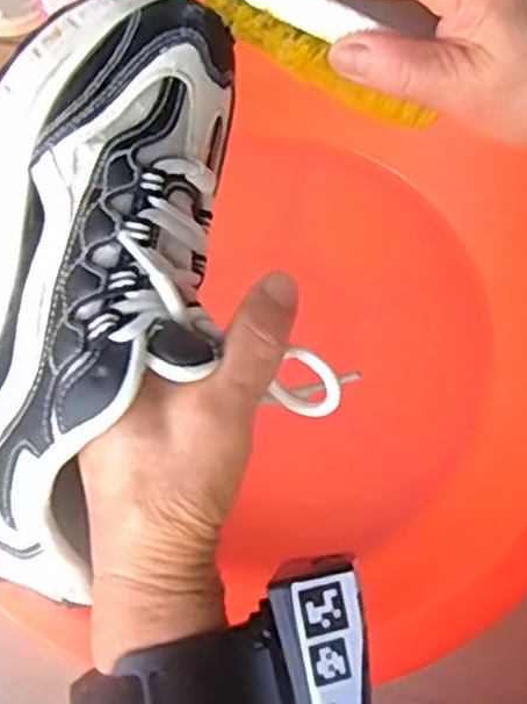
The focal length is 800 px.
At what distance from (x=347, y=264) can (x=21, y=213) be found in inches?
18.89

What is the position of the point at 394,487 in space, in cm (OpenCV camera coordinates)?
(10.7, 11.0, 66.8)

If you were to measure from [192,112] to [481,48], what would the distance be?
11.0cm

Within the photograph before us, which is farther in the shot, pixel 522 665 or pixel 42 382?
pixel 522 665

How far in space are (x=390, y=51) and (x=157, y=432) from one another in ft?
0.540

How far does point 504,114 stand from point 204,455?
168 millimetres

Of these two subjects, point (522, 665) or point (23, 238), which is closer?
point (23, 238)

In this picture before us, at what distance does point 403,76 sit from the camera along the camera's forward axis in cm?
29.4

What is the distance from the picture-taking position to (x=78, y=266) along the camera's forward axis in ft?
0.889

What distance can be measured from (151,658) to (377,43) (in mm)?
228

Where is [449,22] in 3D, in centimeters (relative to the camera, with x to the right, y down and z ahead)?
(7.0, -12.3, 29.1)

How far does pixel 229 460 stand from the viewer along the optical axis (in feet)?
0.861

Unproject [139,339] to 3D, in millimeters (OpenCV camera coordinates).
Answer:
(-40, -4, 260)

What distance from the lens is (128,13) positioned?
288 mm

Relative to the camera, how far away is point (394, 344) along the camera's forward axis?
0.717 metres

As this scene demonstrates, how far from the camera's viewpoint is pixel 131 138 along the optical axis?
0.279 m

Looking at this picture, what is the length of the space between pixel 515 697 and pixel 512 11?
532 millimetres

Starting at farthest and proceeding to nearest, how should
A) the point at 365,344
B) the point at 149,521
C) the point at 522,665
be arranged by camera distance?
1. the point at 365,344
2. the point at 522,665
3. the point at 149,521

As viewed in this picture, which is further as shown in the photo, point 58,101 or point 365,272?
point 365,272

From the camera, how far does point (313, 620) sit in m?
0.271

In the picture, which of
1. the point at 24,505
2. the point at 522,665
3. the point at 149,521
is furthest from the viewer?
the point at 522,665

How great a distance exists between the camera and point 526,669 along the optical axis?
63.8 cm

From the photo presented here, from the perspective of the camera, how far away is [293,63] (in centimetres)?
31.7
